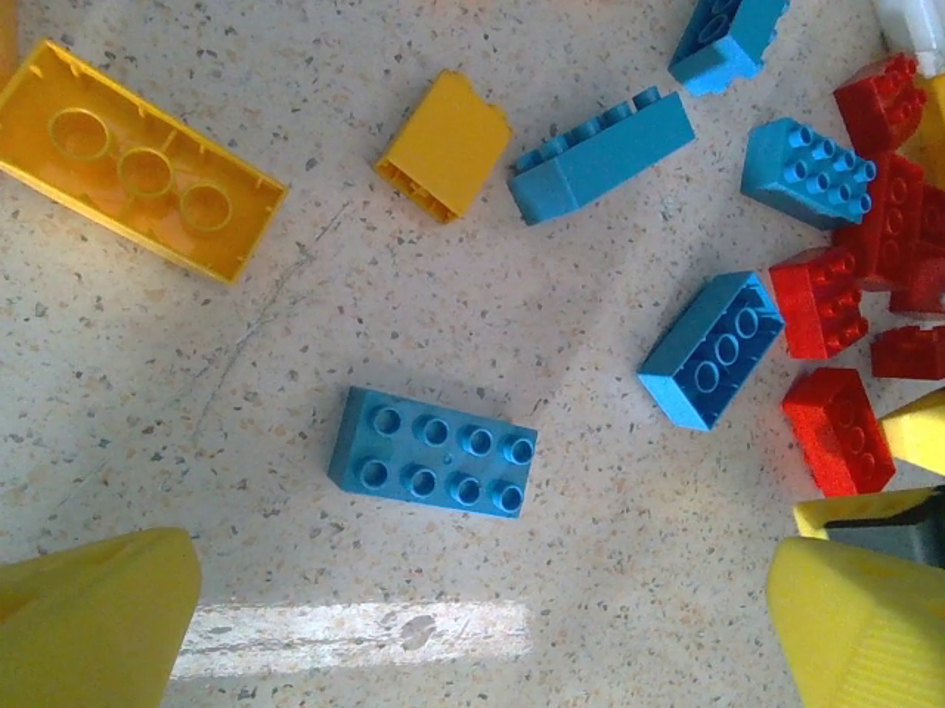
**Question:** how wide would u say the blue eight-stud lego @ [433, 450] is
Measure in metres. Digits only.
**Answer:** 0.031

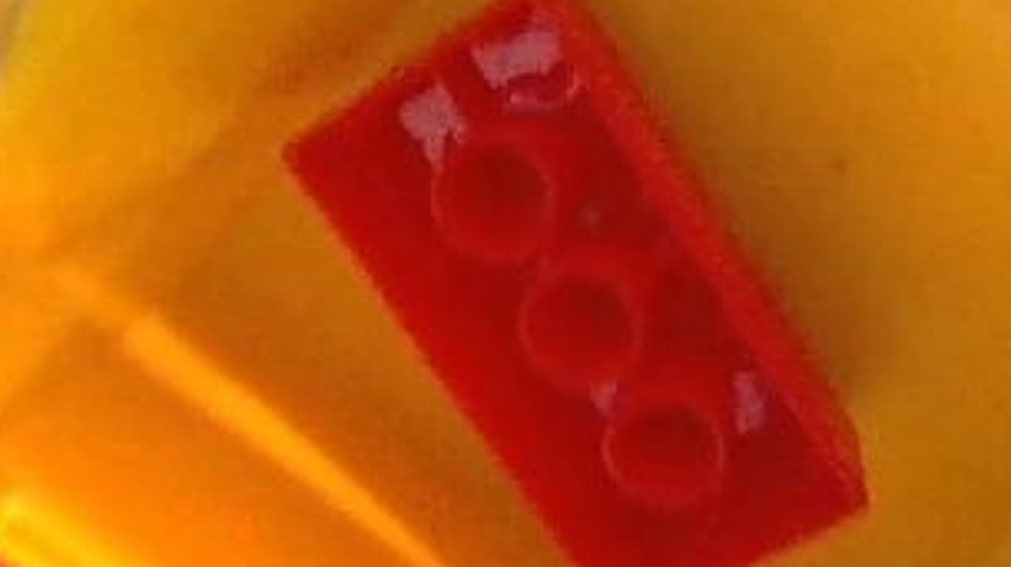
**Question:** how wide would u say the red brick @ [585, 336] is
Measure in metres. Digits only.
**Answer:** 0.032

